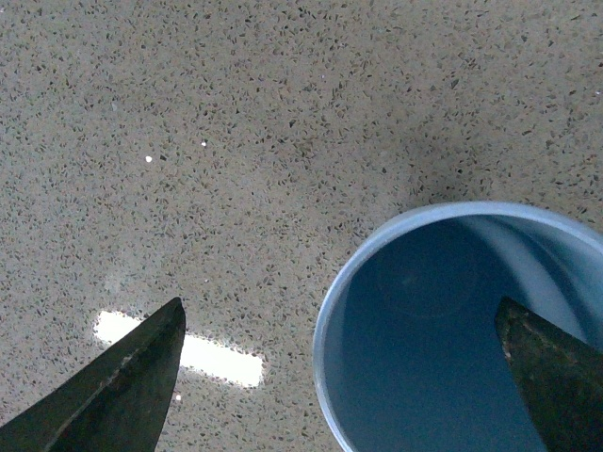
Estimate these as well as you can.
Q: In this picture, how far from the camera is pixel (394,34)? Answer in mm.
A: Around 183 millimeters
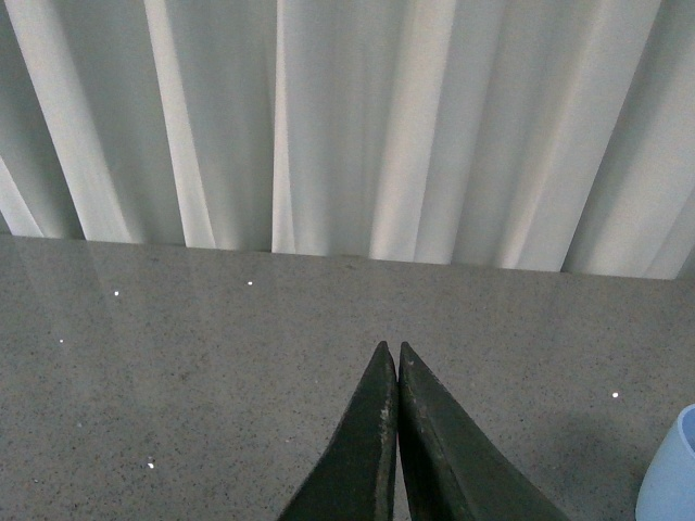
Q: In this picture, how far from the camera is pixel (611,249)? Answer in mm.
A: Around 625 millimeters
